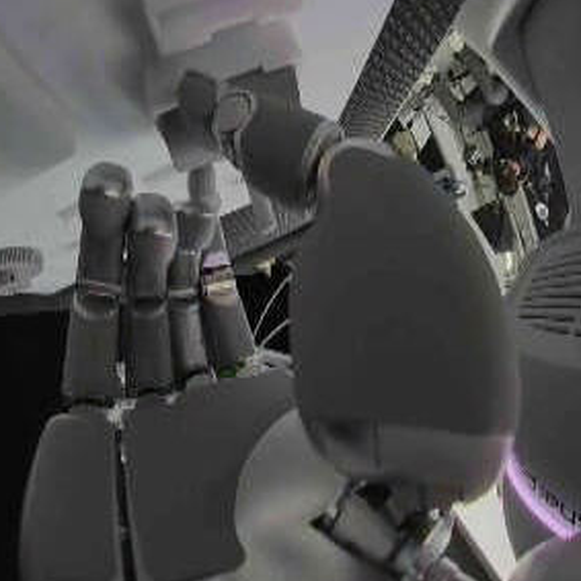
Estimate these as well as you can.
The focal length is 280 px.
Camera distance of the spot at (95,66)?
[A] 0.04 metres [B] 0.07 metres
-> [B]
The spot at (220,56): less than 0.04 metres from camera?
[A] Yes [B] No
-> [B]
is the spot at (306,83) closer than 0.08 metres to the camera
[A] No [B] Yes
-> [A]
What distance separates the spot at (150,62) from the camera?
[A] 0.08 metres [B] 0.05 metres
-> [A]
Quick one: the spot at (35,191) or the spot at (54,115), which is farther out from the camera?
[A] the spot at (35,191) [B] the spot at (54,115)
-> [A]
